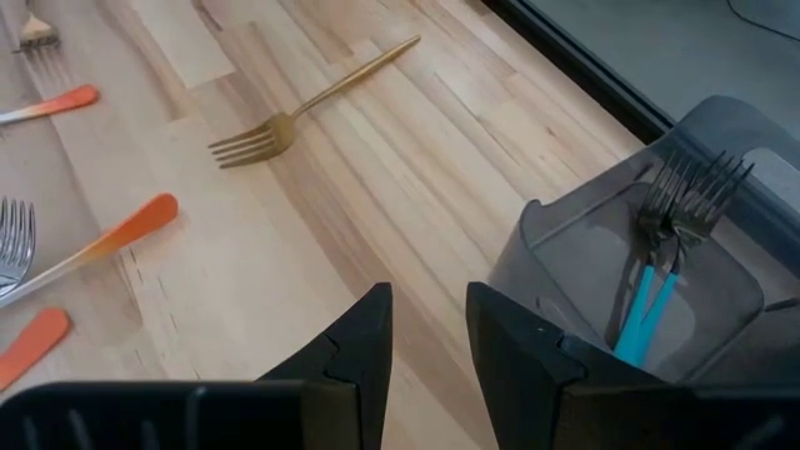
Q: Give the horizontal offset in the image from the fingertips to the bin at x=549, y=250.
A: It's 9.5 centimetres to the right.
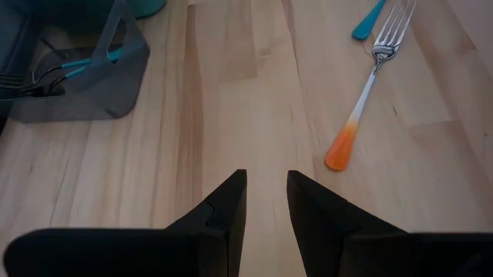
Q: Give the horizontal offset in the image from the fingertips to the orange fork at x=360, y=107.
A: It's 10.3 centimetres to the right.
